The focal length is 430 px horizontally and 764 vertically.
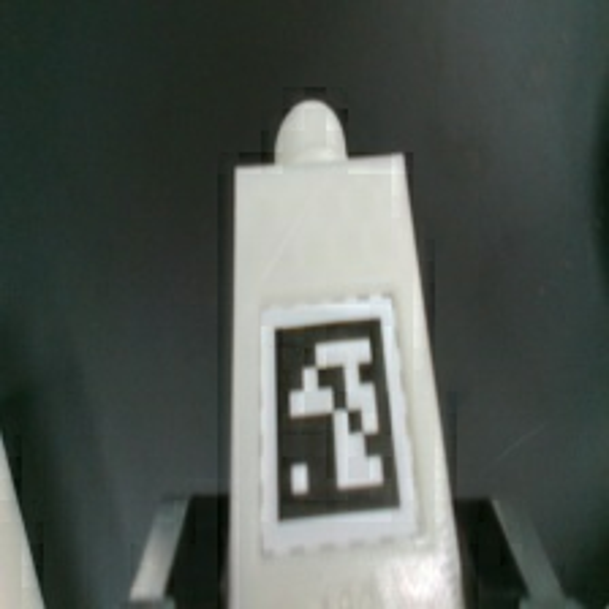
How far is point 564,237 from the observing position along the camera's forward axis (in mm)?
171

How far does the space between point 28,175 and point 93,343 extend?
5.0cm

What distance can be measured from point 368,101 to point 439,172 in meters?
0.033

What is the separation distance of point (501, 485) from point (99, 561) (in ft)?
0.515

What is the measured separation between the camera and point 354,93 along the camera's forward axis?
0.178 meters

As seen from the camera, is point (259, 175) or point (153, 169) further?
point (153, 169)

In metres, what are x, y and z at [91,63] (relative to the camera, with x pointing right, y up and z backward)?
(-0.092, 0.056, -0.182)

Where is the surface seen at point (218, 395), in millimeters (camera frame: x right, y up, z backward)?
(-36, -22, -171)

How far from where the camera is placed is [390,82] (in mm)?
178

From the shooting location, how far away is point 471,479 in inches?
6.56

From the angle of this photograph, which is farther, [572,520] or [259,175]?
[572,520]

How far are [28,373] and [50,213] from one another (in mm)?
38

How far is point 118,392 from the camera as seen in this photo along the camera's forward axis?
17.2 centimetres

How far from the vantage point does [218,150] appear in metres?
0.178

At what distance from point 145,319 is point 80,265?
1.18 inches

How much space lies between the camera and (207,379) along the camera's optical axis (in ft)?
0.563

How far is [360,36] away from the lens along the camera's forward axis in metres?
0.180

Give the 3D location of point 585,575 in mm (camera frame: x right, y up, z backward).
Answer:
(105, -59, -163)

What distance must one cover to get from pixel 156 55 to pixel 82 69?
31 millimetres

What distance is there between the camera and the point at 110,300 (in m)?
0.175
